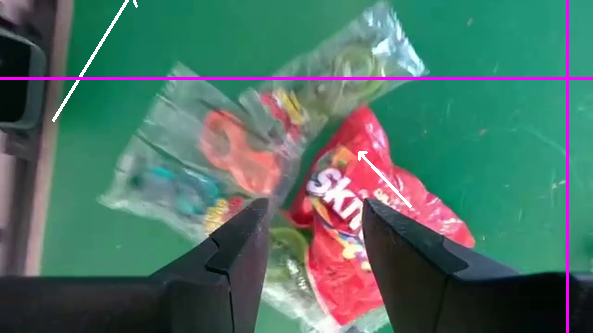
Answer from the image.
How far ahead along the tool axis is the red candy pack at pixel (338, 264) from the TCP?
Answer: 0.7 cm
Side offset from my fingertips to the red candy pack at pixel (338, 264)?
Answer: 0.7 cm to the right
